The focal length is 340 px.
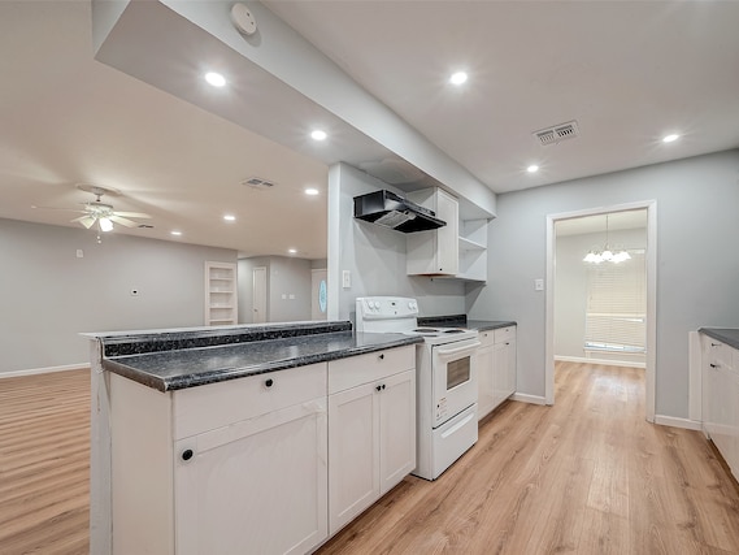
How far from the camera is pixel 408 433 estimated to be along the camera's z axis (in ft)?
6.74

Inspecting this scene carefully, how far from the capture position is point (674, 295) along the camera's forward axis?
9.97ft

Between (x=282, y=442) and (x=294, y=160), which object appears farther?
(x=294, y=160)

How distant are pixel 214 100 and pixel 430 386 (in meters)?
1.99

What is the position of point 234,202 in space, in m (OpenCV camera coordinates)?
(-1.73, -0.97, 4.43)

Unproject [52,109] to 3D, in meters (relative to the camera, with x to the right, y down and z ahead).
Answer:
(-2.06, -1.09, 2.26)

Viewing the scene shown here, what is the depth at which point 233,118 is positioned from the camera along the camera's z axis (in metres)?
1.91

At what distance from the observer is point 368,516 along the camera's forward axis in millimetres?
1806

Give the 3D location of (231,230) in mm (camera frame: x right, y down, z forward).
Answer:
(-2486, -844, 6244)

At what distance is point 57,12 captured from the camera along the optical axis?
151 centimetres

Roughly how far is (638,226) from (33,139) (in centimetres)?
748

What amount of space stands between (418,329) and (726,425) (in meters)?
2.06

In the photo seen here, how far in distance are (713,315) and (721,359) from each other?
833 mm

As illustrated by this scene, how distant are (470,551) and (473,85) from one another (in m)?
2.45

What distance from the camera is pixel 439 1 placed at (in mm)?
1464

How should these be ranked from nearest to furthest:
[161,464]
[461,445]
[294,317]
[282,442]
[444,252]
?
1. [161,464]
2. [282,442]
3. [461,445]
4. [444,252]
5. [294,317]

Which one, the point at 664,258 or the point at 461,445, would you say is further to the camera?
the point at 664,258

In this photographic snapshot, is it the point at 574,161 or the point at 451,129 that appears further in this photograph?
the point at 574,161

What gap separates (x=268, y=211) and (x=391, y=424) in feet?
12.5

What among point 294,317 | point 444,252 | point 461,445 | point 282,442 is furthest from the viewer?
point 294,317

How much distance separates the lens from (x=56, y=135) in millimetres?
2611

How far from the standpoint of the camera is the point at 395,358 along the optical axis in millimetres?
1972

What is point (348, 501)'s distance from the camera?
1644 mm
